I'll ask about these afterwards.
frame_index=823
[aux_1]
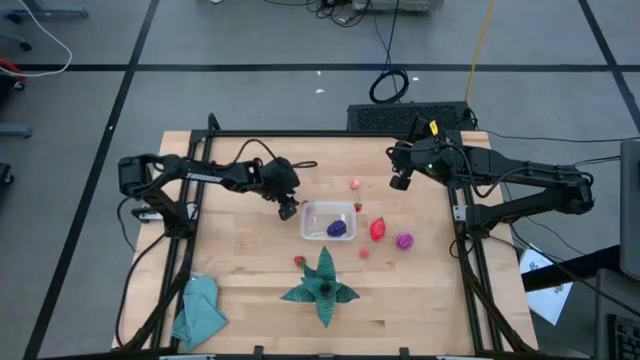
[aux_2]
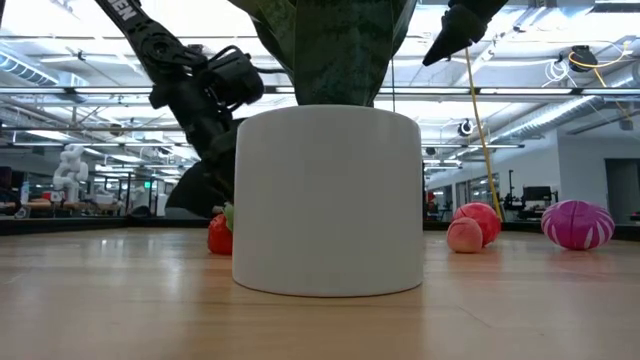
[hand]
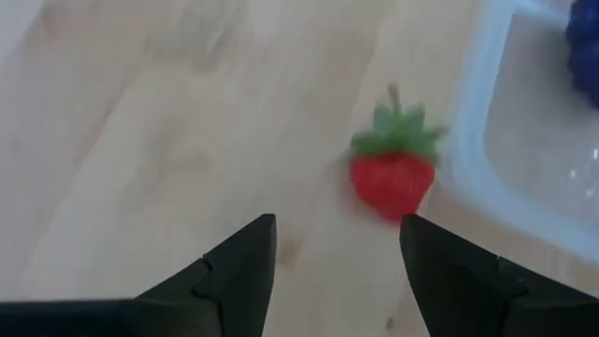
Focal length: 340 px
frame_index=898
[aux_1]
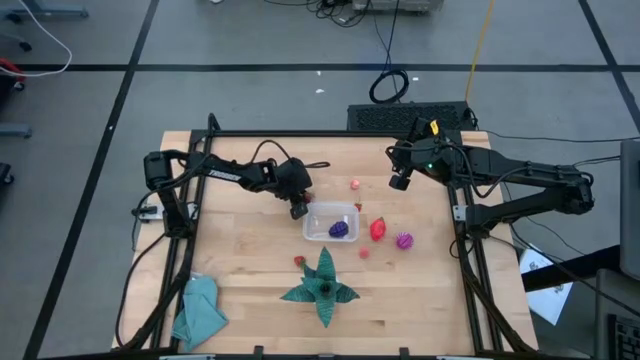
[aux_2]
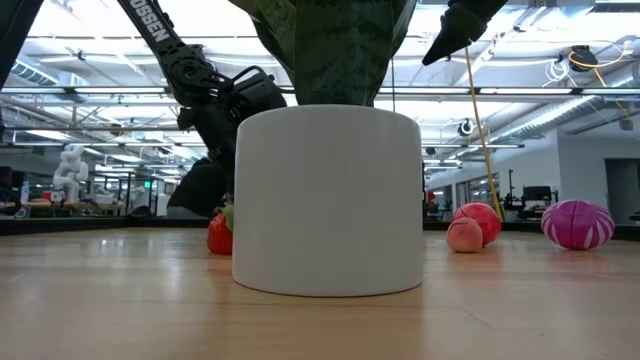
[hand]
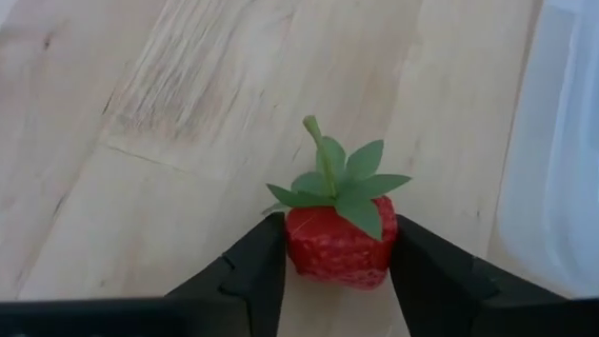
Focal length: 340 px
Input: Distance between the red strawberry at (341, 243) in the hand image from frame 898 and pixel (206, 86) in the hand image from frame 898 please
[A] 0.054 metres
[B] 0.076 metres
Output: [B]
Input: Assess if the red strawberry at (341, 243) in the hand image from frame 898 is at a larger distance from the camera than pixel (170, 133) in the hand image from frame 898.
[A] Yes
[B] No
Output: [B]
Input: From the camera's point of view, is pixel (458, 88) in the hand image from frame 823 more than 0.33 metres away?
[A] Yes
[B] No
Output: [B]
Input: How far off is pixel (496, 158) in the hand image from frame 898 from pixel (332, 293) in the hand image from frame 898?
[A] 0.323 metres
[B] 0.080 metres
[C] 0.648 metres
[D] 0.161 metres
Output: [B]
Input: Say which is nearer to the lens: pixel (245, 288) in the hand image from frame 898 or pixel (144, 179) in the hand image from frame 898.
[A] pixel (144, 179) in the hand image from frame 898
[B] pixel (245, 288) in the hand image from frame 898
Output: [B]
